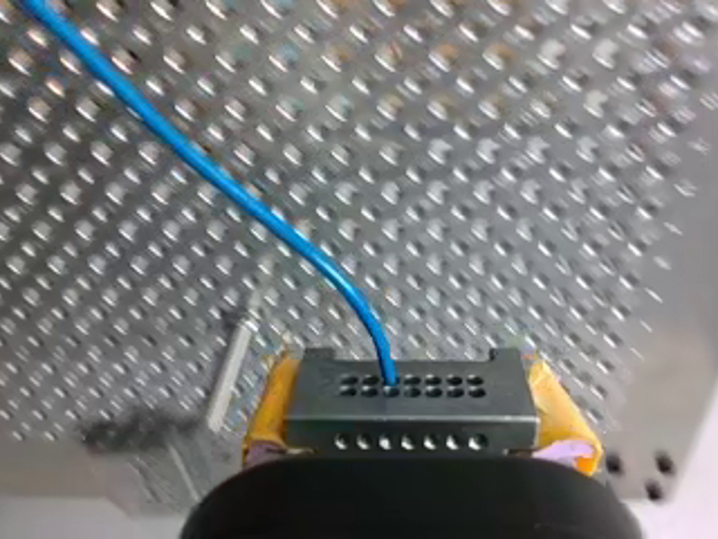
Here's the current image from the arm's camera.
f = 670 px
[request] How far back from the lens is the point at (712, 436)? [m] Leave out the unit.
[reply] 0.482
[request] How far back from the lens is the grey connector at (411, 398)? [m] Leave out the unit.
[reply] 0.115
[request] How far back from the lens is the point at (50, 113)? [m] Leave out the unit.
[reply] 0.285
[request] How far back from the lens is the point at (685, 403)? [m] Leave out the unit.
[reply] 0.357
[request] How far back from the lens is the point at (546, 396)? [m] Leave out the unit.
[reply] 0.121
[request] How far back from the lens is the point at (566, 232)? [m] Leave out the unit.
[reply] 0.296
